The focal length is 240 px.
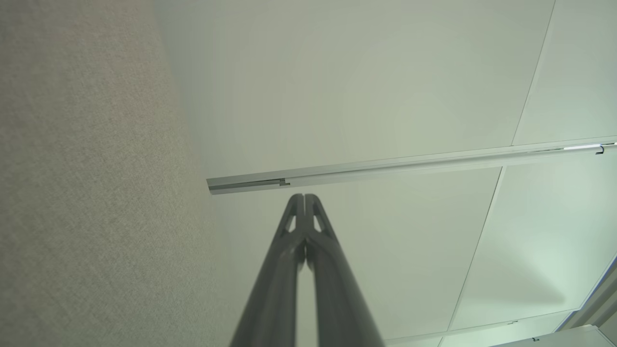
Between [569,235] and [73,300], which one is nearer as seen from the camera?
[73,300]

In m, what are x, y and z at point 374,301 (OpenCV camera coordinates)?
(0.296, 0.550, 1.073)

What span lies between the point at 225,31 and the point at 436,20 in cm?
54.4

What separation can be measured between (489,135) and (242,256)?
0.971 metres

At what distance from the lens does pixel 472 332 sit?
1.311 m

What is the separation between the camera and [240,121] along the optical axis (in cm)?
67.3

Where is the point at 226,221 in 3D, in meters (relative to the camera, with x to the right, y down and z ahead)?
(-0.295, 0.138, 0.826)

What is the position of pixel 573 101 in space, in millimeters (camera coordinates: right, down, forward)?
(865, -267, 726)

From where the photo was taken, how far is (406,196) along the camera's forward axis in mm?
854

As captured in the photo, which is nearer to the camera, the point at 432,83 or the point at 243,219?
the point at 432,83

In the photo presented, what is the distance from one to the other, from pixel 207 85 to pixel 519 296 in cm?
172.9

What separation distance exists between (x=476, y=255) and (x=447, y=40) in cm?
89.3

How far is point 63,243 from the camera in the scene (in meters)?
0.144

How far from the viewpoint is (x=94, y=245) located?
0.168 metres

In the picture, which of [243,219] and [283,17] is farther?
[243,219]

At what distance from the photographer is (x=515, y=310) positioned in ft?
4.093

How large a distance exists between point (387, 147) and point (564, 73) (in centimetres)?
58.5

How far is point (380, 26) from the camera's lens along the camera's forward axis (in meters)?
0.601

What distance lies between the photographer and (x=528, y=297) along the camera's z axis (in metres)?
1.206

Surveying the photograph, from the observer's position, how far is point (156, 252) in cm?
24.1

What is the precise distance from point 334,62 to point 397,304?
109.3cm

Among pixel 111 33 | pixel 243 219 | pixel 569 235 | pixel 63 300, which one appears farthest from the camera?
pixel 569 235

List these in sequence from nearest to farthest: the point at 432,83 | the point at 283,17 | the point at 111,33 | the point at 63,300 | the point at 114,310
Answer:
1. the point at 63,300
2. the point at 114,310
3. the point at 111,33
4. the point at 283,17
5. the point at 432,83
